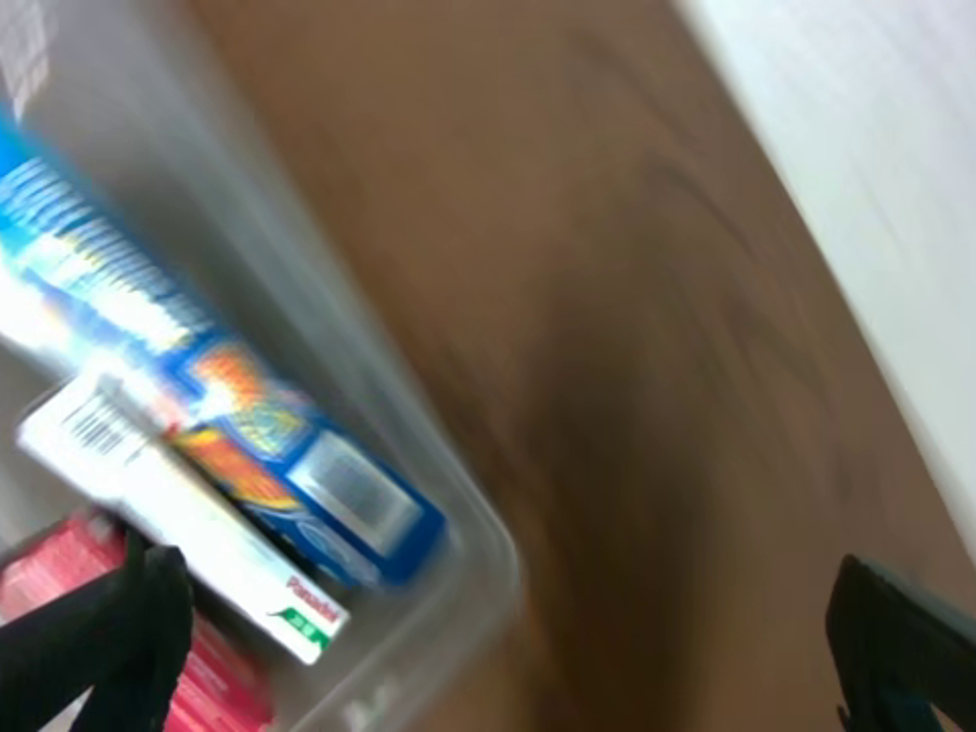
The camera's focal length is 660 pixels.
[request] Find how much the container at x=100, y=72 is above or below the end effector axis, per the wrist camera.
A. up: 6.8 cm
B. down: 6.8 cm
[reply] A. up: 6.8 cm
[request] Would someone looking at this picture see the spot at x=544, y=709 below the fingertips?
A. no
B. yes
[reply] B. yes
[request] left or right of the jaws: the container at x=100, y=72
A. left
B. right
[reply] A. left
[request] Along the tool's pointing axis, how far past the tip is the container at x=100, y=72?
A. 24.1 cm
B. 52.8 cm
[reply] A. 24.1 cm
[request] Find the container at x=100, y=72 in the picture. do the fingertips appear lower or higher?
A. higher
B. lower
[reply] B. lower
